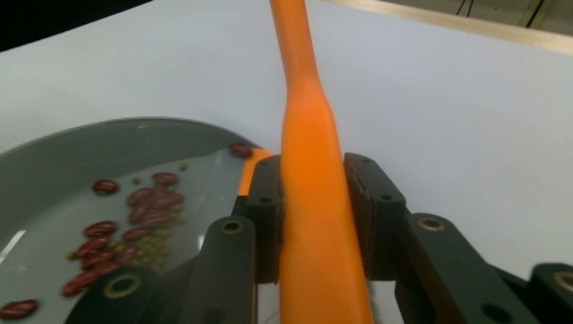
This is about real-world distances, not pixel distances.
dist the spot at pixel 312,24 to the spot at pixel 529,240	28.9 centimetres
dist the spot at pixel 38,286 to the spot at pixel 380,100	23.9 centimetres
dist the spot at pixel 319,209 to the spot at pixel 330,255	1.4 centimetres
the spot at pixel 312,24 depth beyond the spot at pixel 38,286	19.6 centimetres
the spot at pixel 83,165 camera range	17.3 centimetres
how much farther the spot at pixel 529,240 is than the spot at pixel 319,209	6.0 centimetres
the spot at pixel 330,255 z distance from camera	7.6 centimetres
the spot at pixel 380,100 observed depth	23.1 centimetres
